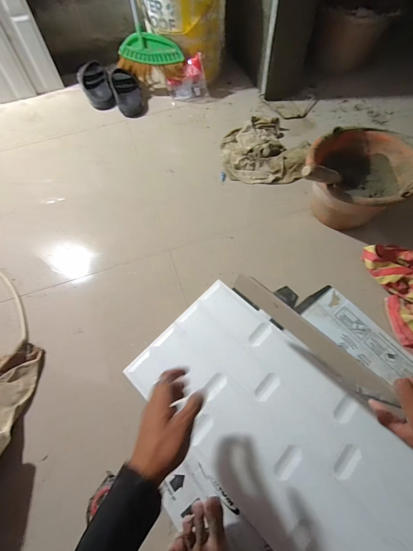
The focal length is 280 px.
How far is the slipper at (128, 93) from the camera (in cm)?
100.6
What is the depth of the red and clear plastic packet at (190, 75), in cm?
97.9
